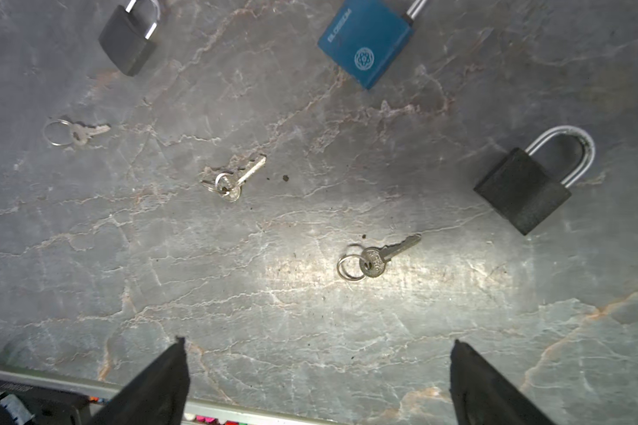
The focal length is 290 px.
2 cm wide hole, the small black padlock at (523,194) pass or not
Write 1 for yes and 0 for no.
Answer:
0
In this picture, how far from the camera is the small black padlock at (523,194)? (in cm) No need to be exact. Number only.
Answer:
14
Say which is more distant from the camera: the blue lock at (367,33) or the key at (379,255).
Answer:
key
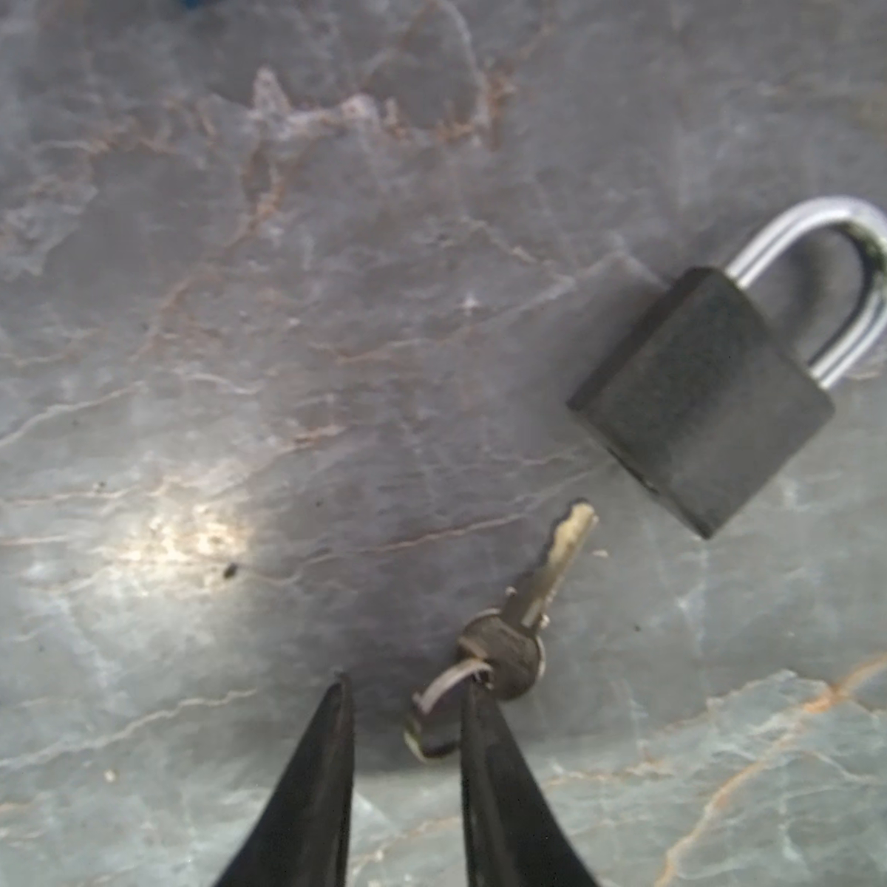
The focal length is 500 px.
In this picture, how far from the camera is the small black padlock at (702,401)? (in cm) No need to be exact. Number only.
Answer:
8
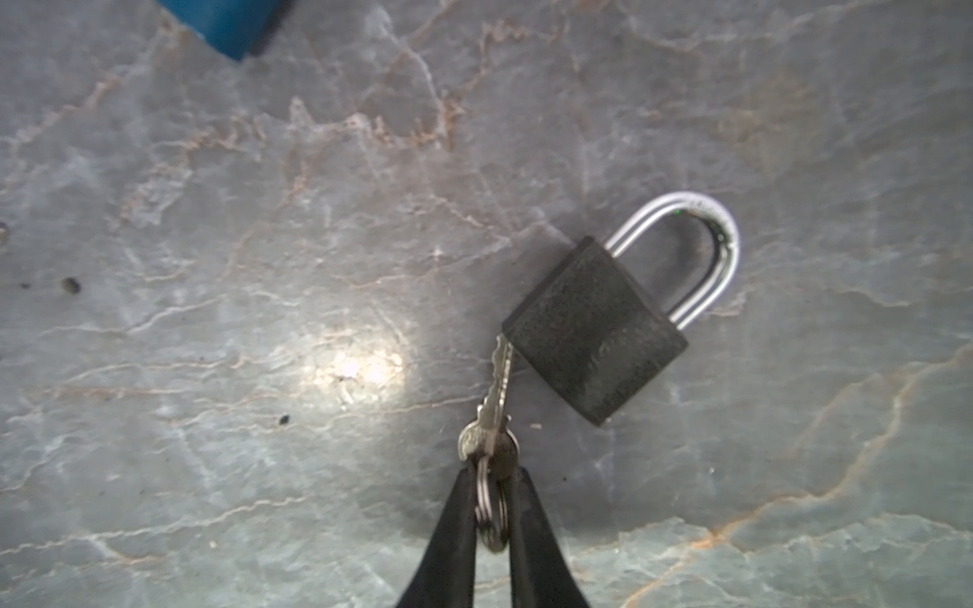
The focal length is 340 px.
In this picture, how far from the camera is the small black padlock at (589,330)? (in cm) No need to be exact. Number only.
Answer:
7
